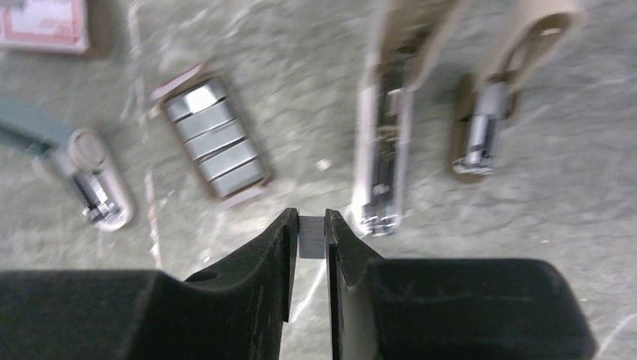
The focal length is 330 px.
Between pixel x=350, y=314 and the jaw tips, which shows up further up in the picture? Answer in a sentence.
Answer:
The jaw tips are further up in the picture.
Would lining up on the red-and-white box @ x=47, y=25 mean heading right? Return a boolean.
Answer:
False
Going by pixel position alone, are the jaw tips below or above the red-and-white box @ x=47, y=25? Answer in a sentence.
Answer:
In the picture, the jaw tips are below the red-and-white box @ x=47, y=25.
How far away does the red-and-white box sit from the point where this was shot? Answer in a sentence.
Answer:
The camera sees the red-and-white box at a depth of 0.181 m.
